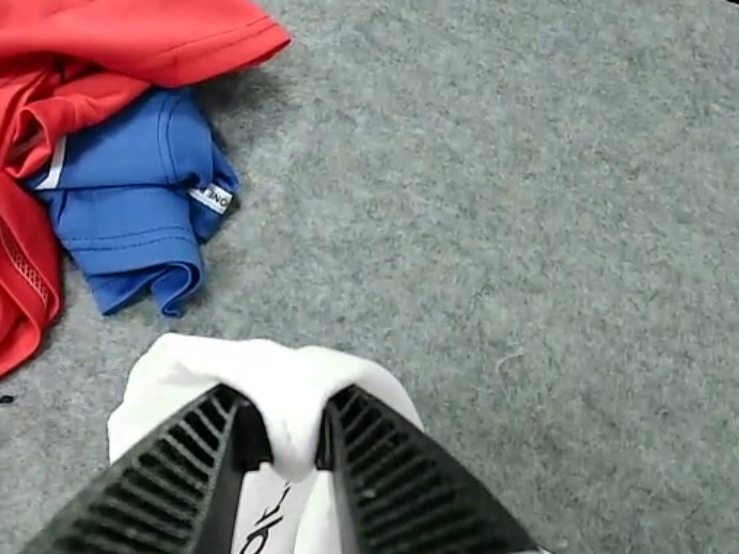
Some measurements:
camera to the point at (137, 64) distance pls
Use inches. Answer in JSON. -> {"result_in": 12.4}
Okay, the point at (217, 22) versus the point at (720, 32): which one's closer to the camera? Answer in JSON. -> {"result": "point at (217, 22)"}
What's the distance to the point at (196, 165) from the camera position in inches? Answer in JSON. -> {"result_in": 12.7}
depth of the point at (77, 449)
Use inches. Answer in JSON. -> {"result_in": 11.3}
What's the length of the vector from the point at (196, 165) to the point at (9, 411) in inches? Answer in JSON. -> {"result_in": 5.7}
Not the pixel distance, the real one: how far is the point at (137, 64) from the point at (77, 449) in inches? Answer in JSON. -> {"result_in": 7.2}
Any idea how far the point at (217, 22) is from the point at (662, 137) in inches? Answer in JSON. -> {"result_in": 9.5}
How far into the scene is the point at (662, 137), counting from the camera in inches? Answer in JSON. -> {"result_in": 14.5}
